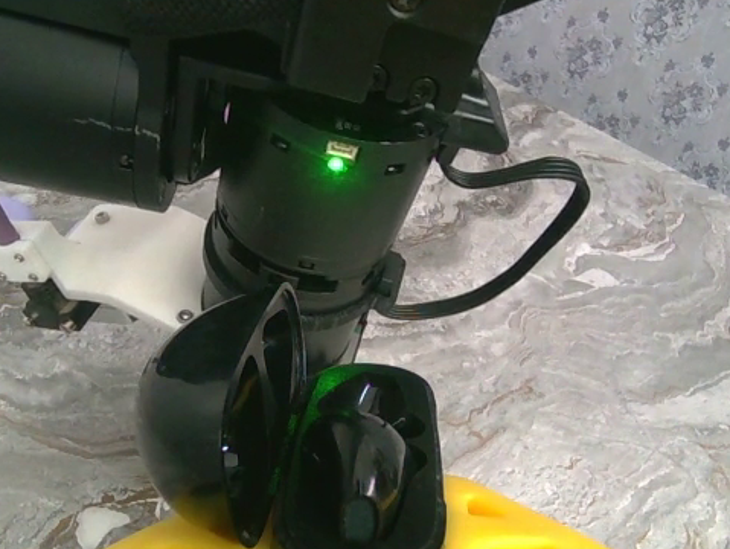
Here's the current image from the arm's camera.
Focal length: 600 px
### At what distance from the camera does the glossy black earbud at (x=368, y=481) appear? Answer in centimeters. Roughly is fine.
Approximately 7 centimeters.

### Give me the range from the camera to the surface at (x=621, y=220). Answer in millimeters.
Approximately 512 millimeters.

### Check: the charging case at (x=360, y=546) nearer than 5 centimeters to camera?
No.

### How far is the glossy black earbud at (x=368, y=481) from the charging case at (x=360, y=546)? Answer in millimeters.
Approximately 7 millimeters.

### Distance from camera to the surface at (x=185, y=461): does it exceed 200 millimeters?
No.

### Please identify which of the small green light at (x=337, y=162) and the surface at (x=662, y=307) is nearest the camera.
The small green light at (x=337, y=162).

